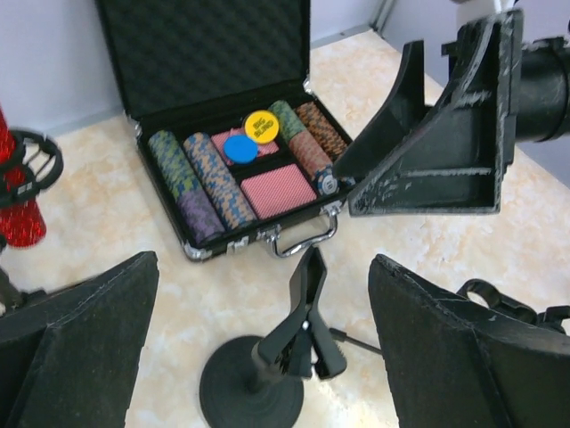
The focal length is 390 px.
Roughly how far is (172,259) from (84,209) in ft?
0.442

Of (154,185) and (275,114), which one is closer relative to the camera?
(154,185)

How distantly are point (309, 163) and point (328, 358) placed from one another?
0.363m

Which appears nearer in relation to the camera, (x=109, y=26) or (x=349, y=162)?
(x=349, y=162)

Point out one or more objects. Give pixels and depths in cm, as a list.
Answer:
- black clip (306,308): 22.9 cm

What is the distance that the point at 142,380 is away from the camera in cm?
38.9

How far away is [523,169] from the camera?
692mm

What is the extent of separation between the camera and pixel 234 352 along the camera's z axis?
41.4cm

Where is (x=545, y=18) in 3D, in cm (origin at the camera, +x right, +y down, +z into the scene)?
(43.4, -32.7, 66.7)

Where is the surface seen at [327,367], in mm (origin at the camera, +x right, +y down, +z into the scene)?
(23, 85, 215)

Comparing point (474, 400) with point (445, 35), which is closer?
point (474, 400)

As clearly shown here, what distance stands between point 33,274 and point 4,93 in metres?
0.243

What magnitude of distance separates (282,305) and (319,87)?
1.378ft

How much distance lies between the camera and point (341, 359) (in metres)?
0.220

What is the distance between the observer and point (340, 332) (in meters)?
0.449

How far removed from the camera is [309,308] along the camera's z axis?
0.228 meters

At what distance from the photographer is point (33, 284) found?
0.415 metres

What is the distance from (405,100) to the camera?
30.9 cm
